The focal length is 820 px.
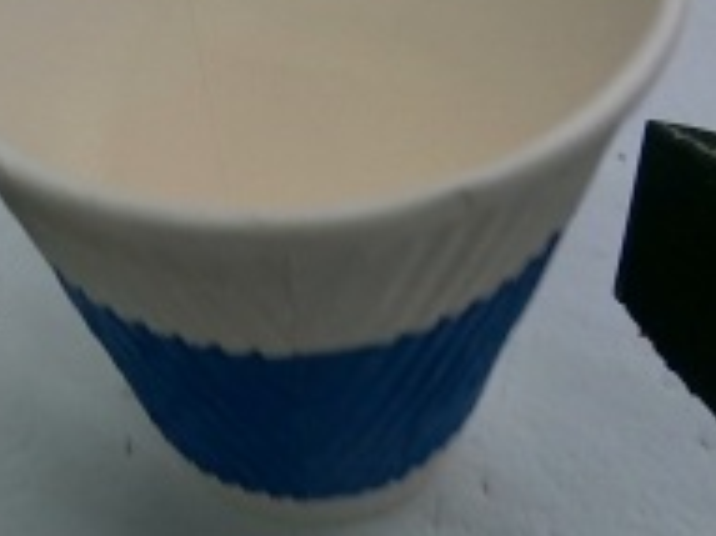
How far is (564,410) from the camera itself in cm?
15.4

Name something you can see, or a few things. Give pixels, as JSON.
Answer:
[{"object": "blue band", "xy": [301, 417]}]

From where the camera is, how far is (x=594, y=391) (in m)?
0.157

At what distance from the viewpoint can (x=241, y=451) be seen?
111mm

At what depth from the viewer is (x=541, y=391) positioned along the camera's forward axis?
0.513ft

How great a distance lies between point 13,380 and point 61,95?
0.260 feet

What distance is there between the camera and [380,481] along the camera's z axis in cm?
12.4

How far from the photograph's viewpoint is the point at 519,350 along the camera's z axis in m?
0.162

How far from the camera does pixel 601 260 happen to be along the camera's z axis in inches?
6.89

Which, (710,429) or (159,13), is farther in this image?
(710,429)

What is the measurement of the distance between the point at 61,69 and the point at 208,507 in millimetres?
81

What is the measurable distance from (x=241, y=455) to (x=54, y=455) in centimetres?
5.1

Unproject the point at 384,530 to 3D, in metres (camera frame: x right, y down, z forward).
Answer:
(0.004, 0.043, 0.140)

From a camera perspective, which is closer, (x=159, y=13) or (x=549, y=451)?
(x=159, y=13)

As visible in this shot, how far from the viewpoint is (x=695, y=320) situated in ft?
0.320

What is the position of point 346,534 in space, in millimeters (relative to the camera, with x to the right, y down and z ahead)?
(-2, 44, 138)

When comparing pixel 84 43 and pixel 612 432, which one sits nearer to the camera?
pixel 84 43
